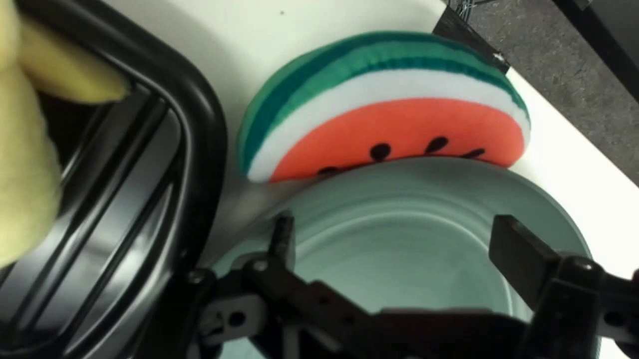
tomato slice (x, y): Tomato slice not visible
black tray position in the image: (x=199, y=145)
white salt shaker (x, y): Not in view
pixel of the plush watermelon slice: (x=399, y=125)
